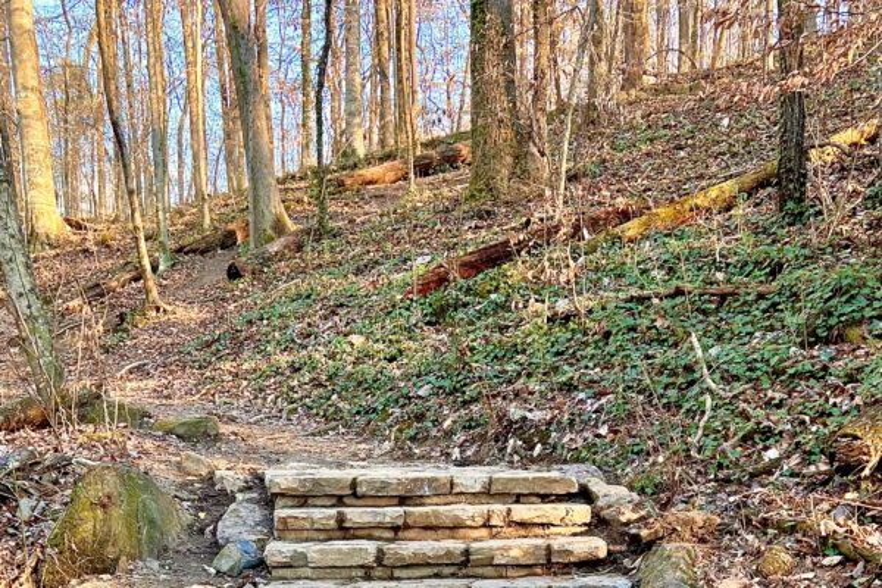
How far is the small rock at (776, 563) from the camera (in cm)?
329.1
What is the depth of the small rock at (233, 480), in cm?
491.4
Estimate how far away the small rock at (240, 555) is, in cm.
389.8
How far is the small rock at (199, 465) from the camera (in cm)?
516.8
